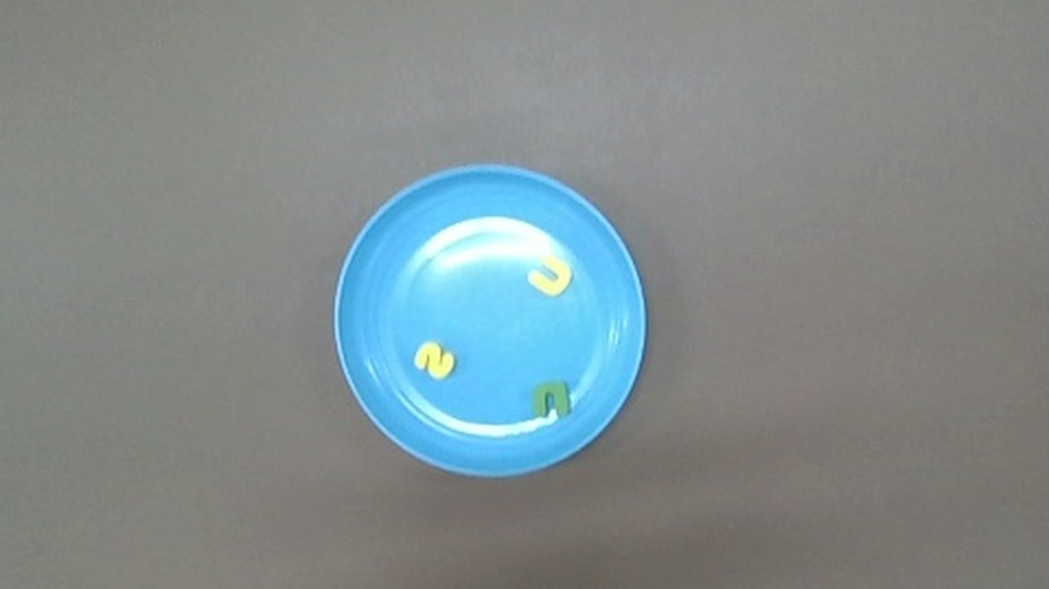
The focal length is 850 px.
- How far is the blue plate at <482, 430> from the yellow arch at <548, 272>? Report lengths in cm.
= 11.3
- width of the blue plate at <482, 430>? Report lengths in cm.
= 19.9
